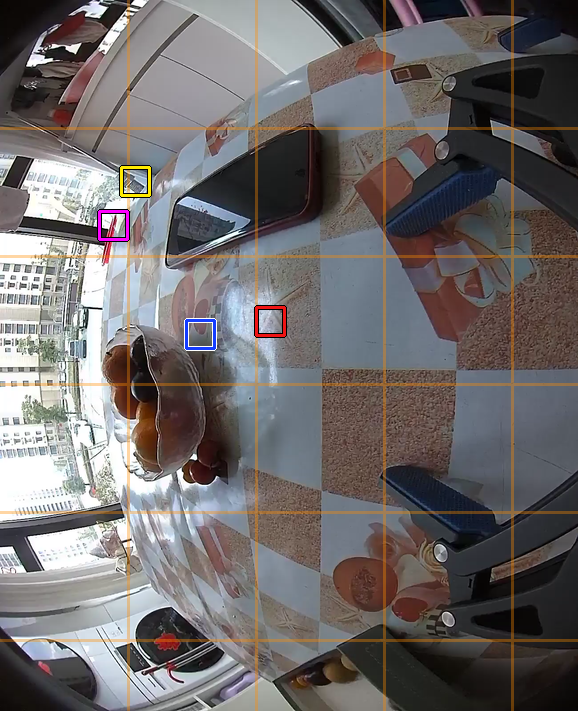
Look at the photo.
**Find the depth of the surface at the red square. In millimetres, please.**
About 152 millimetres.

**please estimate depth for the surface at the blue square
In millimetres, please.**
I'd say 194 millimetres.

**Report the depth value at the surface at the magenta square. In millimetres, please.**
The surface at the magenta square sits about 1094 millimetres away.

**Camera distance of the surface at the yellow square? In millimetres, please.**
1131 millimetres.

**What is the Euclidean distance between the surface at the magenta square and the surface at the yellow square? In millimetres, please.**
Just about 318 millimetres.

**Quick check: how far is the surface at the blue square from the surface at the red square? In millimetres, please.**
It's about 72 millimetres.

